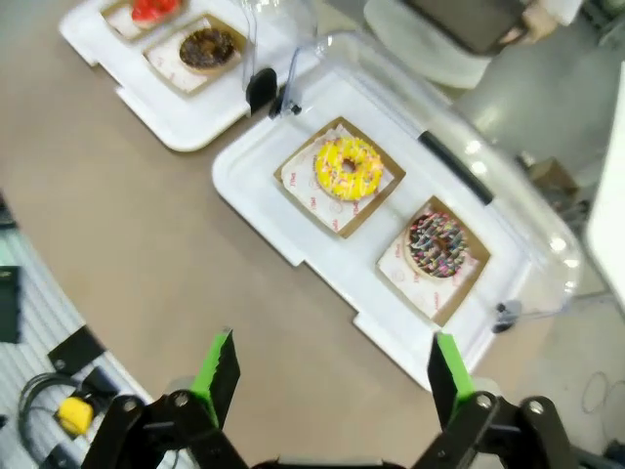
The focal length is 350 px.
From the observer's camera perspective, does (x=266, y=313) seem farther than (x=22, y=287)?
No

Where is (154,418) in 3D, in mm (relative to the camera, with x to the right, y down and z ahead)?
(-47, 52, 89)

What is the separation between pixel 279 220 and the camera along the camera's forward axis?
0.467 m

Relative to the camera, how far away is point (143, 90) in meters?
0.476

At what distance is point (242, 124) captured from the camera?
49.7 centimetres

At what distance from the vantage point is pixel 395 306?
46.7cm

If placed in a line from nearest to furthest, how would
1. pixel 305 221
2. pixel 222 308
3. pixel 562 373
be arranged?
pixel 222 308 → pixel 305 221 → pixel 562 373

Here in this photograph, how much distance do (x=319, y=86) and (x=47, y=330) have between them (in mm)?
640

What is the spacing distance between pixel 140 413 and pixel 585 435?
2241mm

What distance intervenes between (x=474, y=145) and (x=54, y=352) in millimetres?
707

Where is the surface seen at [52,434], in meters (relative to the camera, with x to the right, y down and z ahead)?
(-0.482, 0.353, 0.451)

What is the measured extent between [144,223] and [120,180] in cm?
7.8

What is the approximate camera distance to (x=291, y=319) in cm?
44.6

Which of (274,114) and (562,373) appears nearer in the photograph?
(274,114)

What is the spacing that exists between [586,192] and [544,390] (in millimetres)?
1087

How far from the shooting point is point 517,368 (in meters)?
0.484

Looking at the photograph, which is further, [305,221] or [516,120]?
[516,120]

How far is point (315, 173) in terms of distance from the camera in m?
0.491

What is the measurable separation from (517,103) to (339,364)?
6.747 ft

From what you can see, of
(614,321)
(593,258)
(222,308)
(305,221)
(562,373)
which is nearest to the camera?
(222,308)

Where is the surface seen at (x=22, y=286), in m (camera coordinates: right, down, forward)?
(-0.556, 0.084, 0.509)

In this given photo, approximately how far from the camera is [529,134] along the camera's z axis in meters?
1.732

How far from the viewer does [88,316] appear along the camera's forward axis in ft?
1.306
